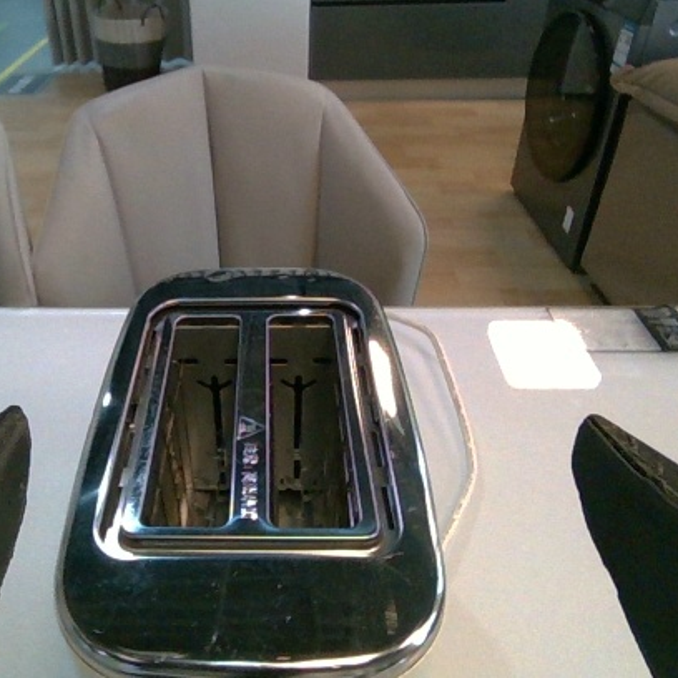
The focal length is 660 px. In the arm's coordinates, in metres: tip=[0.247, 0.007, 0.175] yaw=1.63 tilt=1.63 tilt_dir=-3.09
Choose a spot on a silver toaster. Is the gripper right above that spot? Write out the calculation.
Silver toaster: at (246, 462)
Spot straight below the gripper: below the image
Error right in the image ≈ -0.012 m
Error up in the image ≈ 0.140 m
Image right, in the arm's axes = (cos(yaw), sin(yaw)) = (cos(1.63), sin(1.63)) = (-0.059, 0.998)
Image up, in the arm's axes = (-sin(yaw), cos(yaw)) = (-0.998, -0.059)
Move = error right · image right + error up · image up = -0.012 · (-0.059, 0.998) + 0.140 · (-0.998, -0.059) = (-0.139, -0.020) m
New position = tip + move = (0.247, 0.007) + (-0.139, -0.020) = (0.108, -0.013) m
Distance to move = √((-0.139)² + (-0.020)²) = 0.140 m
Lined up (within 0.02 m)? 0.140 ≥ 0.02, so no
